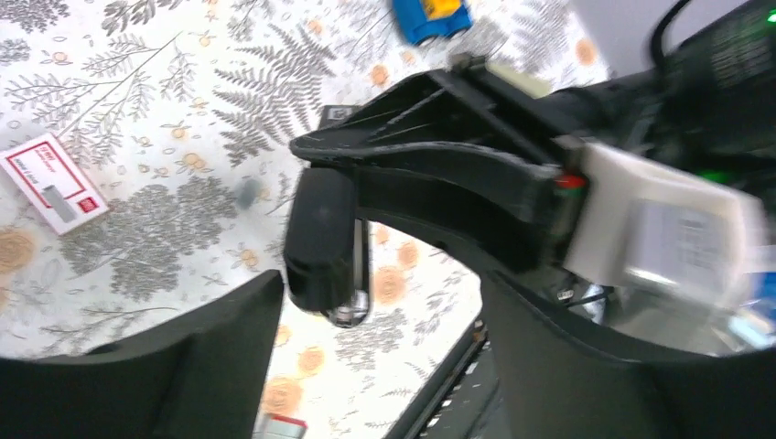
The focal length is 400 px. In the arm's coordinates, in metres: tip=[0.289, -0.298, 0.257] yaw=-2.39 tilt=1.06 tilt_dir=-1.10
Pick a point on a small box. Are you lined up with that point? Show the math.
Small box: at (55, 185)
Going straight down, the gripper lands at: (270, 270)
Offset right in the image ≈ -0.160 m
Offset up in the image ≈ 0.060 m
Image right, in the arm's axes = (cos(yaw), sin(yaw)) = (cos(-2.39), sin(-2.39)) = (-0.731, -0.683)
Image up, in the arm's axes = (-sin(yaw), cos(yaw)) = (0.683, -0.731)
Move = offset right × image right + offset up × image up = -0.160 × (-0.731, -0.683) + 0.060 × (0.683, -0.731) = (0.158, 0.065) m
Target = tip + move = (0.289, -0.298) + (0.158, 0.065) = (0.447, -0.233) m
Distance to move = √(0.158² + 0.065²) = 0.171 m
Lined up (within 0.02 m)? 0.171 ≥ 0.02, so no
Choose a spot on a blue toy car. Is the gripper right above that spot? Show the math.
Blue toy car: at (432, 18)
Going straight down, the gripper lands at: (270, 270)
Offset right in the image ≈ 0.147 m
Offset up in the image ≈ 0.266 m
Image right, in the arm's axes = (cos(yaw), sin(yaw)) = (cos(-2.39), sin(-2.39)) = (-0.731, -0.683)
Image up, in the arm's axes = (-sin(yaw), cos(yaw)) = (0.683, -0.731)
Move = offset right × image right + offset up × image up = 0.147 × (-0.731, -0.683) + 0.266 × (0.683, -0.731) = (0.074, -0.295) m
Target = tip + move = (0.289, -0.298) + (0.074, -0.295) = (0.363, -0.593) m
Distance to move = √(0.074² + (-0.295)²) = 0.304 m
Lined up (within 0.02 m)? 0.304 ≥ 0.02, so no
